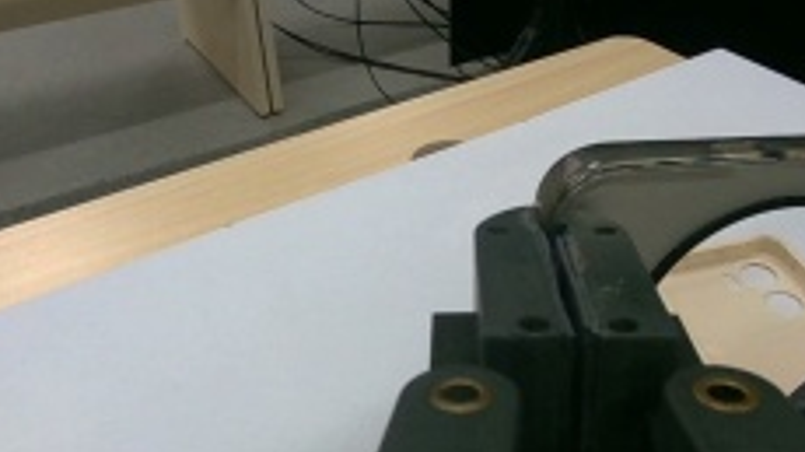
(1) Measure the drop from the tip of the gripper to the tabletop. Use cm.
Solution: 16.9cm
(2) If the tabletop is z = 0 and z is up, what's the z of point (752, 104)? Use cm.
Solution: 0.0cm
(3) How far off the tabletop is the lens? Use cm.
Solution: 24.2cm
